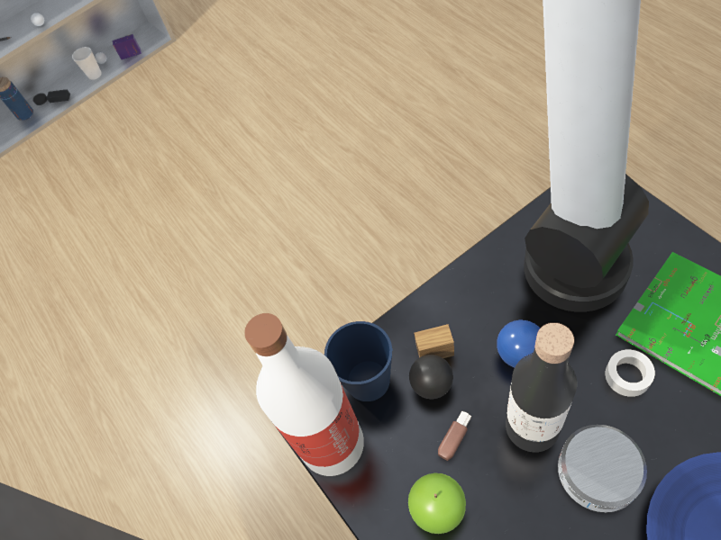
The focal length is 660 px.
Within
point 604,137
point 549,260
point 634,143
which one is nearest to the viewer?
point 604,137

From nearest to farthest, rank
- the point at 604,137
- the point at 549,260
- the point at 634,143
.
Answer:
the point at 604,137, the point at 549,260, the point at 634,143

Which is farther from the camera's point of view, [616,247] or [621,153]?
[616,247]

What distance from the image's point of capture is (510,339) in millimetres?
744

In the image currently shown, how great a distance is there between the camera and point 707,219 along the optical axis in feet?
5.788

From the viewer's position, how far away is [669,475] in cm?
67.7

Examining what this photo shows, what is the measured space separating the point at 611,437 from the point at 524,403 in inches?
5.50

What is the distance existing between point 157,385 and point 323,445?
3.945 ft

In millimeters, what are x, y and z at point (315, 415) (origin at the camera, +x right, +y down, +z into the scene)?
(-40, 130, 587)

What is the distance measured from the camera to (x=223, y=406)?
1.679m

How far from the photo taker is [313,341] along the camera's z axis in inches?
68.49

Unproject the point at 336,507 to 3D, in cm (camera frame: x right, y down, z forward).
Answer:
(-2.6, 26.3, 72.7)

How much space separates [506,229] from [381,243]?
0.997 m

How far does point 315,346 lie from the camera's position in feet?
5.681

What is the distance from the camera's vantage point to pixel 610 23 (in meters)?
0.509

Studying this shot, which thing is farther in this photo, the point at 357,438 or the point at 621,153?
the point at 357,438

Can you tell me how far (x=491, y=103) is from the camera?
6.854ft

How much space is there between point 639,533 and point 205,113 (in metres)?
1.954

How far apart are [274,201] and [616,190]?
1444 millimetres

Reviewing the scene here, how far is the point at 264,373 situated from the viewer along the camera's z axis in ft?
1.865

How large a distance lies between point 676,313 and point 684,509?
22.5 cm

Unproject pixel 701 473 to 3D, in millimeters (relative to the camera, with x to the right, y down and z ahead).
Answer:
(353, 211, 679)
